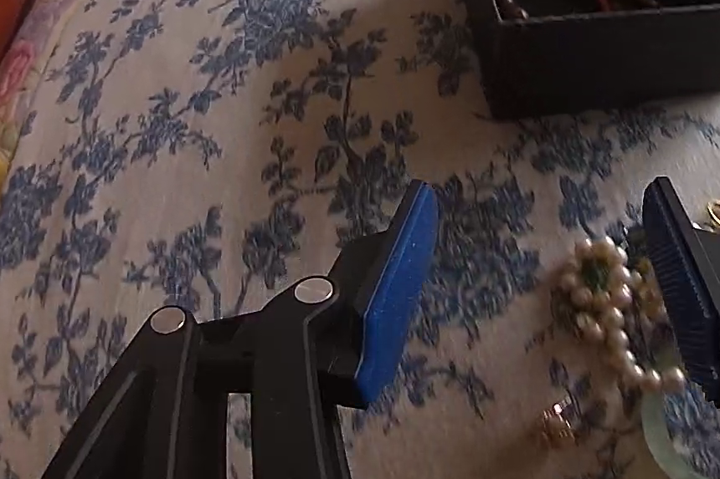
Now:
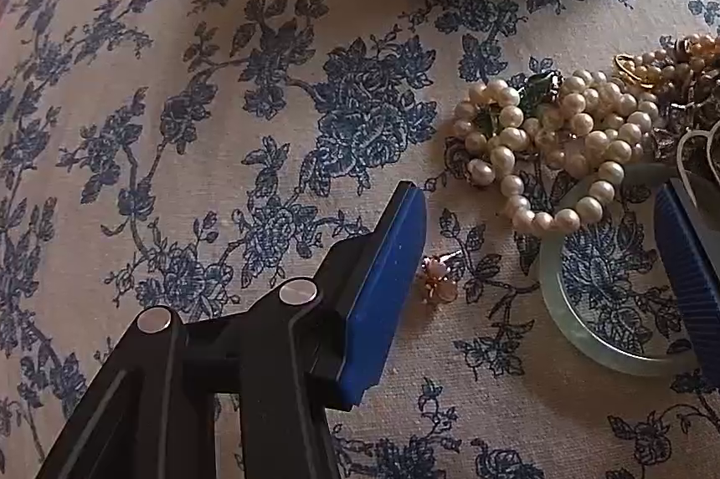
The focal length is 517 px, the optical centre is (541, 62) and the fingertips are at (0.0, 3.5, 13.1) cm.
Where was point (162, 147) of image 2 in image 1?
[247, 279]
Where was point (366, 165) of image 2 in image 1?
[473, 315]
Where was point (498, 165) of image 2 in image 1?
[607, 324]
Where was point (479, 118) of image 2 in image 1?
[584, 271]
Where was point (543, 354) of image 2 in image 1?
out of view
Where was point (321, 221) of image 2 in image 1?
[433, 371]
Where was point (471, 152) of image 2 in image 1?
[577, 306]
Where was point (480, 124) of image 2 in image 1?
[585, 278]
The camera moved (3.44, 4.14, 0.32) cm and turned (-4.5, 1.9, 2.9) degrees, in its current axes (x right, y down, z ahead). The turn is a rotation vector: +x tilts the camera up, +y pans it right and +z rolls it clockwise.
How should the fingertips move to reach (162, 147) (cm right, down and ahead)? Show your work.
Same point in image 1: (247, 279)
Lens distortion: too large to triangulate
Depth by eye ~ 15.6 cm
Right of the camera ~ -14.5 cm
Down from the camera ~ 3.2 cm
From the fingertips = (right, down, depth) - fingertips = (-14.5, 3.2, 15.6) - (0.0, 3.5, 13.1) = (-14.5, -0.3, 2.5) cm
Between the fingers? no
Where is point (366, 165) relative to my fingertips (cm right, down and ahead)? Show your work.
Same point in image 1: (473, 315)
Lens distortion: too large to triangulate
Depth by eye ~ 16.5 cm
Right of the camera ~ -5.9 cm
Down from the camera ~ 3.5 cm
From the fingertips = (right, down, depth) - fingertips = (-5.9, 3.5, 16.5) - (0.0, 3.5, 13.1) = (-5.9, 0.0, 3.4) cm
Between the fingers? no
